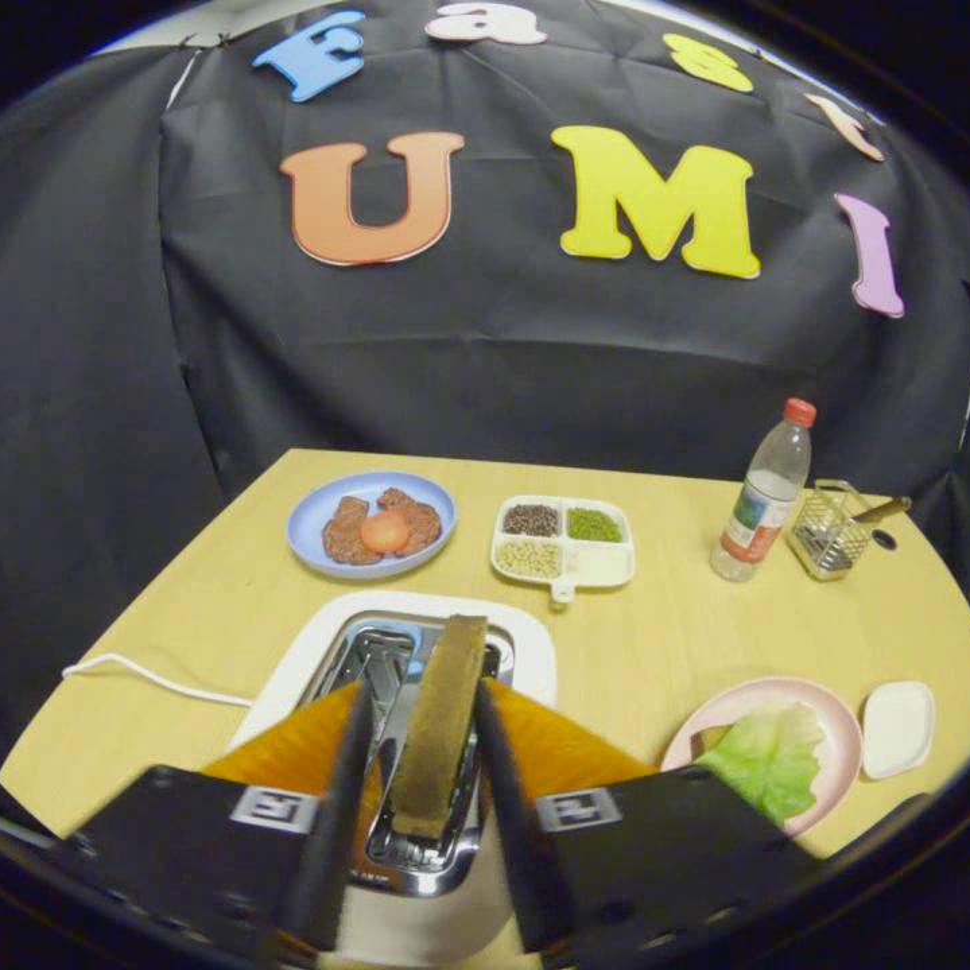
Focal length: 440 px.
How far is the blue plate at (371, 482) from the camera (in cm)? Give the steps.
Real size ≈ 19.8 cm
Edge pixels: (287, 526), (454, 526)
Size in the image = 454 - 287 = 167 px
Depth = focal length * real size / size in the image = 440 * 19.8 / 167 = 52.2 cm
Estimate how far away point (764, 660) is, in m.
0.30
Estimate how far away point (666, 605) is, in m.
0.39
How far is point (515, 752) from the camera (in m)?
0.09
